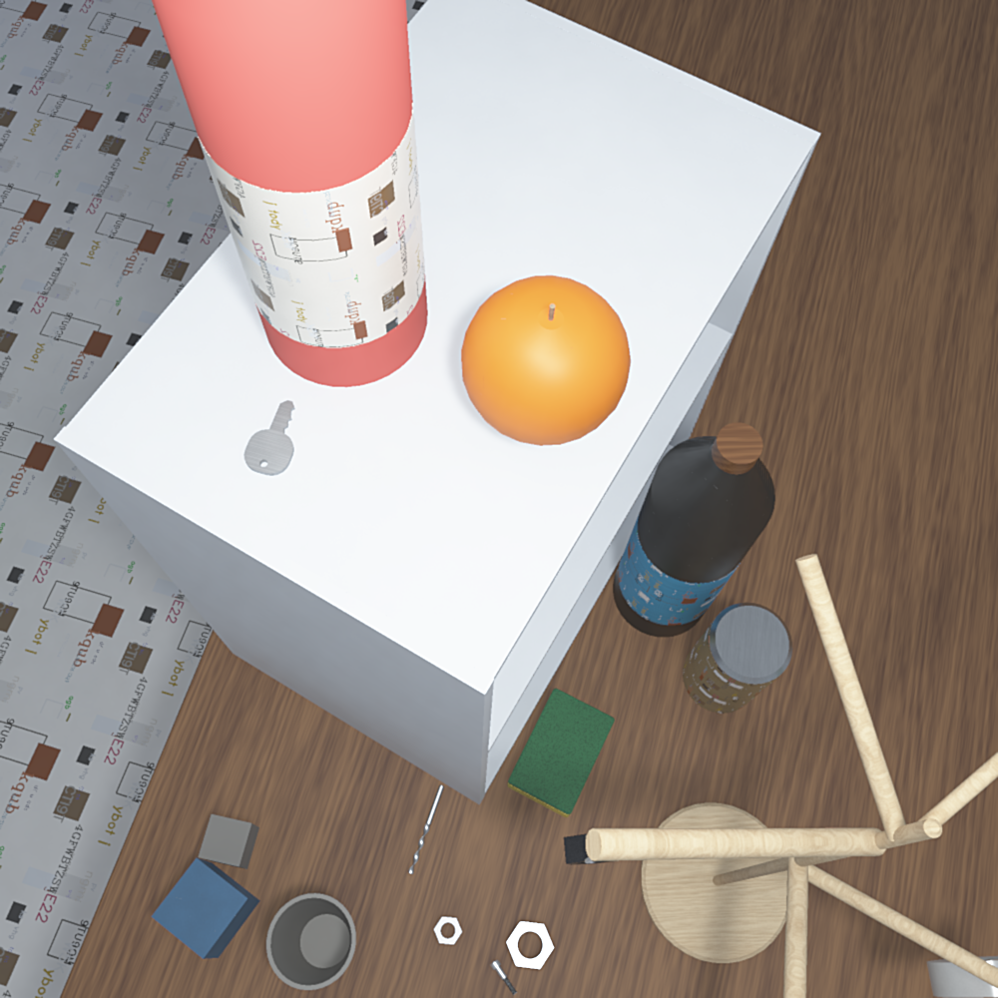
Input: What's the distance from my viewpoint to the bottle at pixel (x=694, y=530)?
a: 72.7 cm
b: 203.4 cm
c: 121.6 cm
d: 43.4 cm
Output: a
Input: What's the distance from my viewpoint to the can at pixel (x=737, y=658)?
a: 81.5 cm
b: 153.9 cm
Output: a
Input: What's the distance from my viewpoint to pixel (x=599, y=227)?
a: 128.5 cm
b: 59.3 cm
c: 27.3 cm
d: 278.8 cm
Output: b
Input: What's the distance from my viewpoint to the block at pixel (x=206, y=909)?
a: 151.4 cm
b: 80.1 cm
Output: b
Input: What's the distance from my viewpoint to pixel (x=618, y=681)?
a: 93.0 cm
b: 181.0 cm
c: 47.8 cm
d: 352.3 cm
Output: a
